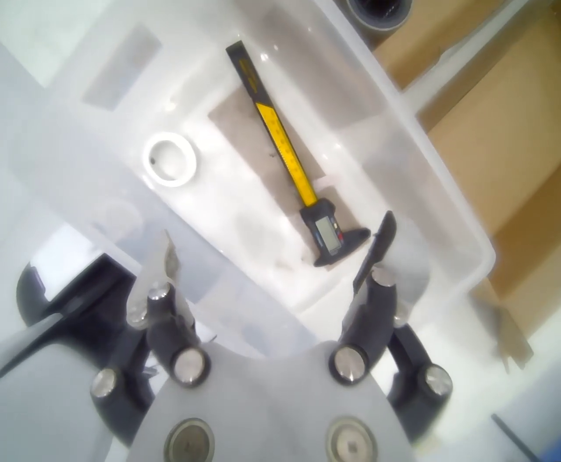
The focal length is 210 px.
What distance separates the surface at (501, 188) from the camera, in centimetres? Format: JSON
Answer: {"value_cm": 24}
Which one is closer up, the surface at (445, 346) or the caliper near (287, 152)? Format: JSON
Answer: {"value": "caliper near (287, 152)"}
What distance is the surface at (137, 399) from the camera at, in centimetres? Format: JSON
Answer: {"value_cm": 7}
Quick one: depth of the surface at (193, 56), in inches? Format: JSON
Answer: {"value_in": 7}
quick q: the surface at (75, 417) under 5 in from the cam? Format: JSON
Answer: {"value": false}
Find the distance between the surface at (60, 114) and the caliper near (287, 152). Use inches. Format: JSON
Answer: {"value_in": 7}
